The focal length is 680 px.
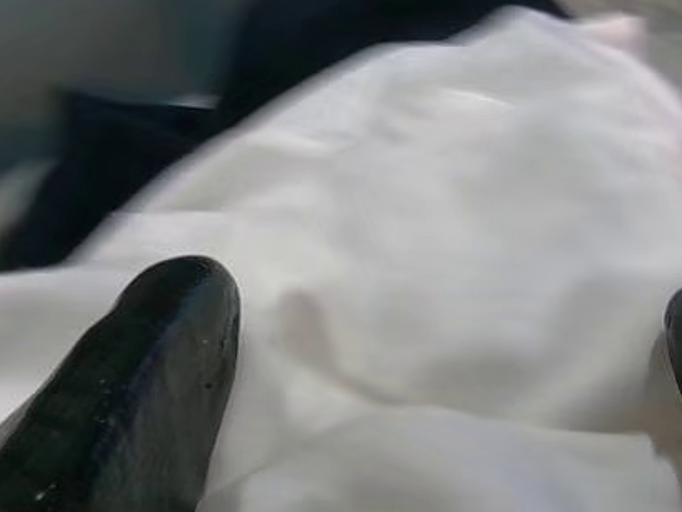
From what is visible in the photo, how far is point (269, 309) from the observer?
0.11 metres

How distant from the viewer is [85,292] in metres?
0.11

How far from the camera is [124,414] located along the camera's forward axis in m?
0.07

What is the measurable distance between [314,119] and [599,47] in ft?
0.23

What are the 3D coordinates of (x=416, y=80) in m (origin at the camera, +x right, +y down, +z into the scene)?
(0.018, -0.041, 0.157)

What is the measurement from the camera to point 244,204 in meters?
0.14

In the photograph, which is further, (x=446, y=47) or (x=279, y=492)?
(x=446, y=47)

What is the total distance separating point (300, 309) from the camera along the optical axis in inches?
4.31

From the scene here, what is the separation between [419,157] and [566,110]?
0.103 feet

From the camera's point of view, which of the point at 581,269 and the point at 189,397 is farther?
the point at 581,269

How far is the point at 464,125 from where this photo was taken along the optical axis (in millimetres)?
137

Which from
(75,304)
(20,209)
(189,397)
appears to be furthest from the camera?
(20,209)

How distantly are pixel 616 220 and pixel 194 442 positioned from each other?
2.97 inches

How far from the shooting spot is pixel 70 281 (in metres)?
0.11

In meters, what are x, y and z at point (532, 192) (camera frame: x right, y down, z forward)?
(0.034, -0.011, 0.118)

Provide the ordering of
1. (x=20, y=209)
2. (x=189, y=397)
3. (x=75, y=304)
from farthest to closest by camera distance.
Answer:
(x=20, y=209) → (x=75, y=304) → (x=189, y=397)

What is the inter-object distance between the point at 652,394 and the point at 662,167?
0.04 metres

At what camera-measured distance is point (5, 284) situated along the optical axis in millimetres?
105

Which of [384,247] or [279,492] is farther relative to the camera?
[384,247]

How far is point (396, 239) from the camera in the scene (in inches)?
4.55

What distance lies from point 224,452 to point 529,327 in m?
0.05

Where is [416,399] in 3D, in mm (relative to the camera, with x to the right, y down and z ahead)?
(11, 21, 97)
